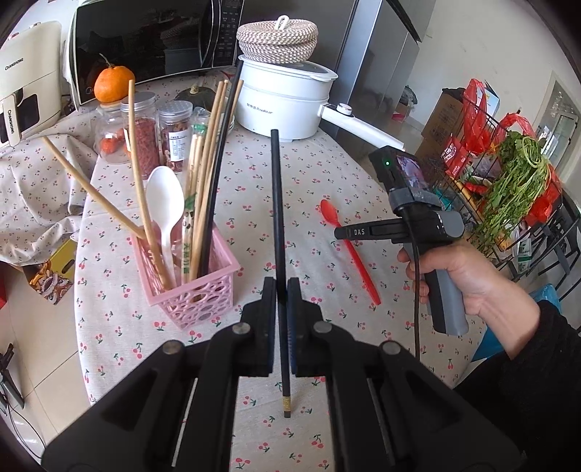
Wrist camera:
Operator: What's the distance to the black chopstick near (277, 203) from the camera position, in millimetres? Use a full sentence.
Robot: Relative to the camera, the black chopstick near (277, 203) sits at a depth of 144 millimetres.
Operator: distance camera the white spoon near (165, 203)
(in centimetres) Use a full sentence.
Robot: The distance from the camera to the white spoon near (165, 203) is 17.1 centimetres.
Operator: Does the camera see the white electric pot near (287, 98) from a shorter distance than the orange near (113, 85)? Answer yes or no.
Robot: no
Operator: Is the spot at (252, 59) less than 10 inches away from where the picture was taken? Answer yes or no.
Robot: no
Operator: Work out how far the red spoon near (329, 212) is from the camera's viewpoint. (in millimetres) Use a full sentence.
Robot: The camera is separated from the red spoon near (329, 212) by 358 millimetres.
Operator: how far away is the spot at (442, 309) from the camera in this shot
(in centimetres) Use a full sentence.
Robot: From the viewpoint of this photo, the spot at (442, 309) is 17.5 centimetres away.
